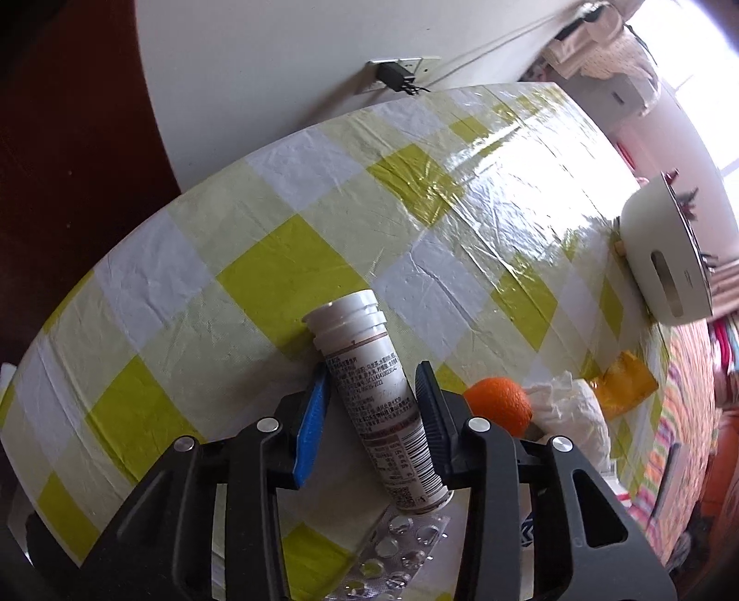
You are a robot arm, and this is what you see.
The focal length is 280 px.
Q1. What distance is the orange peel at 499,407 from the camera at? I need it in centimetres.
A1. Depth: 11.3 centimetres.

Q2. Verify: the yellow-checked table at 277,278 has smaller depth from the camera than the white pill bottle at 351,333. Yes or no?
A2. no

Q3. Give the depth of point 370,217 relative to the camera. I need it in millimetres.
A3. Point 370,217 sits about 159 millimetres away.

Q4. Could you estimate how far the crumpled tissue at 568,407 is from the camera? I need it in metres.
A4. The camera is 0.130 metres from the crumpled tissue at 568,407.

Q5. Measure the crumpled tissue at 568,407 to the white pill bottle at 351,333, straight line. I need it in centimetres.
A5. I'd say 13.7 centimetres.

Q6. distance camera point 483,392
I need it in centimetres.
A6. I'd estimate 12.2 centimetres.

